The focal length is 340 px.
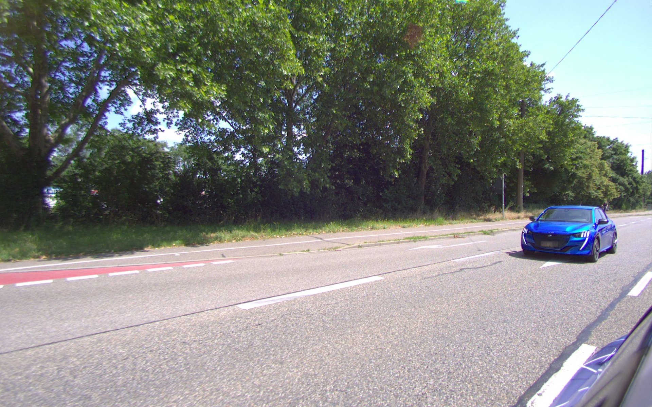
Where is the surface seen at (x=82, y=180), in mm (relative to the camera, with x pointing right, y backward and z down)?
(-10705, -15104, -820)

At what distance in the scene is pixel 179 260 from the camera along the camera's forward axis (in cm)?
849

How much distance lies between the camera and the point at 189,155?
21339 mm

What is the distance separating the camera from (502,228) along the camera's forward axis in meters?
18.7

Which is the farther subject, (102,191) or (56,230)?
(102,191)

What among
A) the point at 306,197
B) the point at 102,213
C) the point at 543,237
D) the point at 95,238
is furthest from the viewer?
the point at 306,197

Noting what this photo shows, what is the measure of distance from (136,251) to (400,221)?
14039 millimetres

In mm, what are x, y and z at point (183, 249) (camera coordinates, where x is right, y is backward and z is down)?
(-4058, -9911, 1404)

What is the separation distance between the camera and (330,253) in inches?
390

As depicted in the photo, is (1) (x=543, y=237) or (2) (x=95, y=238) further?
(2) (x=95, y=238)

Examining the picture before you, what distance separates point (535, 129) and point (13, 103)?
32.5m

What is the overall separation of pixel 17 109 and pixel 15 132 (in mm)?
1739

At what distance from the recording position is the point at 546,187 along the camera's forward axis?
1437 inches

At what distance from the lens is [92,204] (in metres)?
15.0

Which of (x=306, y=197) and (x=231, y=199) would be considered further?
(x=306, y=197)

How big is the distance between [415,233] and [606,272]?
25.9 ft

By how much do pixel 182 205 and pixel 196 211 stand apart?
0.70 m

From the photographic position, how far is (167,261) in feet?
27.5

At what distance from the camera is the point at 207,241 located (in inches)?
438

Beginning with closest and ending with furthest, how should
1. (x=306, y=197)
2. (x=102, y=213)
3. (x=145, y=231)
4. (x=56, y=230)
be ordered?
(x=145, y=231)
(x=56, y=230)
(x=102, y=213)
(x=306, y=197)

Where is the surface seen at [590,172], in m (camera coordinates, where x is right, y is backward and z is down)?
(32.23, -40.50, -3.13)

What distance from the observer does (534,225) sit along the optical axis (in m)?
9.59

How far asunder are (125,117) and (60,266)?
15932 mm
